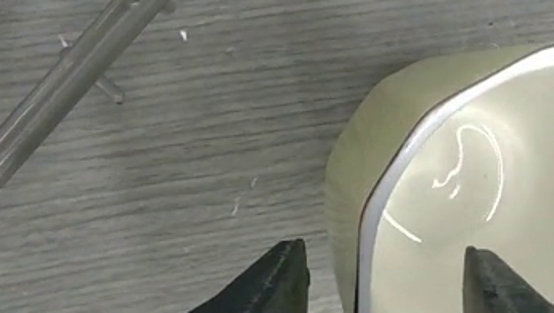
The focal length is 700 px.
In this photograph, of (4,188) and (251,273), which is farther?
(4,188)

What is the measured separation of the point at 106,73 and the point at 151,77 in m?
0.01

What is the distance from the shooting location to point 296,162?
0.23 meters

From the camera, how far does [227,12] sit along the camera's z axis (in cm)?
22.0

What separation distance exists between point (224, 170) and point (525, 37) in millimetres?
108

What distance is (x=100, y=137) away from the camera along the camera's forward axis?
0.737 ft

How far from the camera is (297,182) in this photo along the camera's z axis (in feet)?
0.75

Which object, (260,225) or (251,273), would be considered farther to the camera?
(260,225)

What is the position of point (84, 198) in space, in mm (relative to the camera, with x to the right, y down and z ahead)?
(-58, 13, 227)

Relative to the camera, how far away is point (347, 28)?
0.727ft

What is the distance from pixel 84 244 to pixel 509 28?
15.4cm

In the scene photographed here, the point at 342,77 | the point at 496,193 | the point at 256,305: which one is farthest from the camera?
the point at 342,77

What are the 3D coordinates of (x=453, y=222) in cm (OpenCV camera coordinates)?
(5.4, 2.0, 20.6)

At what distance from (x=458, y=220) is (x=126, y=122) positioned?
106mm

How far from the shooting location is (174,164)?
0.23m

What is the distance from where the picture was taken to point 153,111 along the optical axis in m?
0.22

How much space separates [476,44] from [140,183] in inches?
4.59

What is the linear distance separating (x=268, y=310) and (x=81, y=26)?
14.1 cm

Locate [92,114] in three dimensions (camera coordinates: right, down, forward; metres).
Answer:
(-0.055, -0.012, 0.224)

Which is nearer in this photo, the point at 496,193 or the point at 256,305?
the point at 256,305

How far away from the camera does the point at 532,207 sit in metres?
0.19

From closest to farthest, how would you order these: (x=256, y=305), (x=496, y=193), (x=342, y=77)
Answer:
(x=256, y=305)
(x=496, y=193)
(x=342, y=77)

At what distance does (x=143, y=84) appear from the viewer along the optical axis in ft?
0.73
